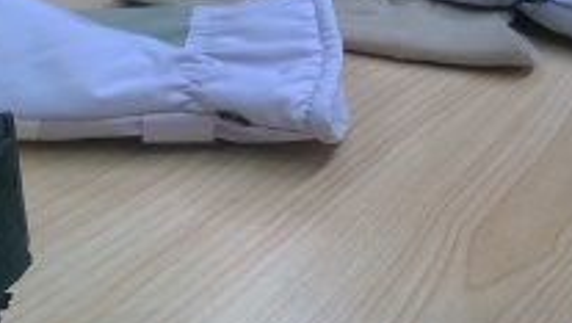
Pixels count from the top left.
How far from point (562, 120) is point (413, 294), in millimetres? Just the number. 123
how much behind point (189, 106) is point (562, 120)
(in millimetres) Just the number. 38
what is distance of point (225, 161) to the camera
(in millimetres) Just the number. 230
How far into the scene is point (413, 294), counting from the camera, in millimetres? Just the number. 177
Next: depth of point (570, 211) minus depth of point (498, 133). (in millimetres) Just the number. -39
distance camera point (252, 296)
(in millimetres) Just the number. 175
